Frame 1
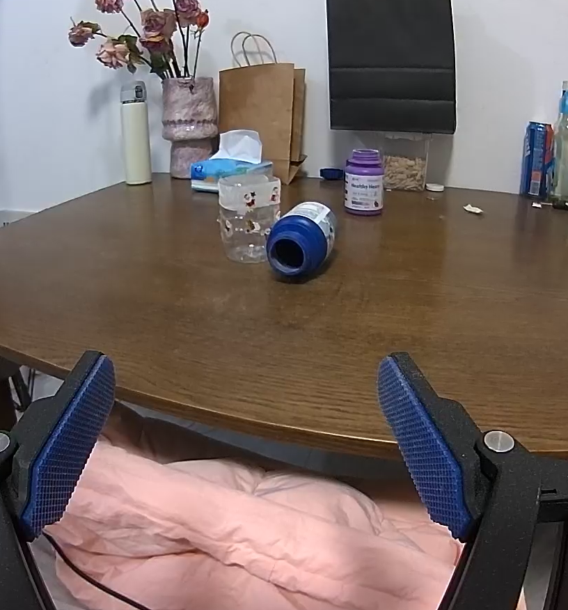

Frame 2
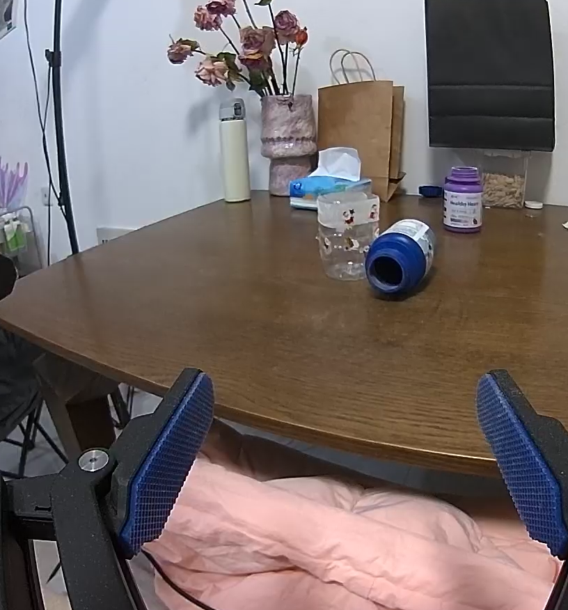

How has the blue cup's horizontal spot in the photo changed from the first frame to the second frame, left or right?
right
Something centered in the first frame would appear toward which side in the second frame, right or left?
right
